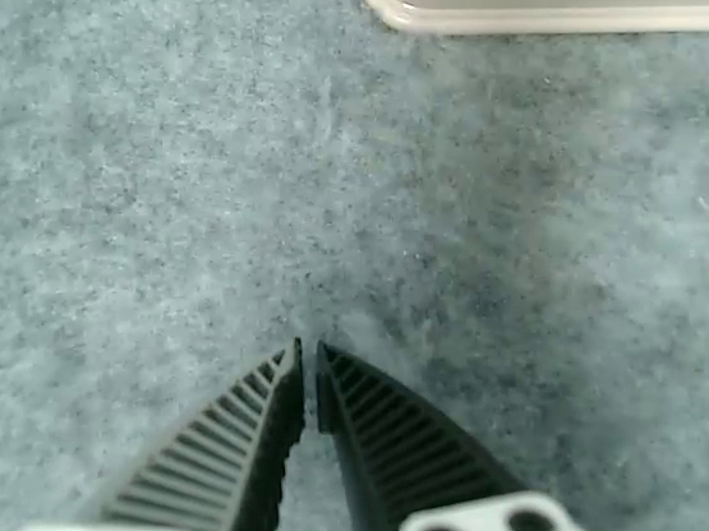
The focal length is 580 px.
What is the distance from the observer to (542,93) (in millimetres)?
135

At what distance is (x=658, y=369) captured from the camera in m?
0.126

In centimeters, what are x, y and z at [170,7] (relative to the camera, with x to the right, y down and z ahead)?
(-4.5, -6.3, 14.1)

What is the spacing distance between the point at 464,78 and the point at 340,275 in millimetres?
55

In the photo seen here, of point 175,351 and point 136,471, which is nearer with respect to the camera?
point 136,471

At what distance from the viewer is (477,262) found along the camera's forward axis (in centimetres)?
13.0

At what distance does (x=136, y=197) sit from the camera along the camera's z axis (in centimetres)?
13.4

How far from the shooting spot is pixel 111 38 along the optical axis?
140 millimetres

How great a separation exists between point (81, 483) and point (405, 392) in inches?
2.97

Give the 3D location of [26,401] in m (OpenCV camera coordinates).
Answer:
(-0.072, 0.030, 0.129)

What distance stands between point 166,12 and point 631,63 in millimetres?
112

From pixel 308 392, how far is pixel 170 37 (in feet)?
0.297

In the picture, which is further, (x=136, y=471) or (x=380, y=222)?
(x=380, y=222)

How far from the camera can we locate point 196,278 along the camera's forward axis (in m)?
0.131

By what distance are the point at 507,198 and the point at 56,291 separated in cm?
10.4

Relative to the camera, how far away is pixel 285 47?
13.8 cm

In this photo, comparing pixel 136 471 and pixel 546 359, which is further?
pixel 546 359

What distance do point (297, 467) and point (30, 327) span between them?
2.65 inches

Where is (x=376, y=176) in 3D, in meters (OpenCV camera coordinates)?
(0.005, -0.021, 0.133)

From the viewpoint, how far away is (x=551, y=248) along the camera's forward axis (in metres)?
0.130

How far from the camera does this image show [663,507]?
0.400 ft
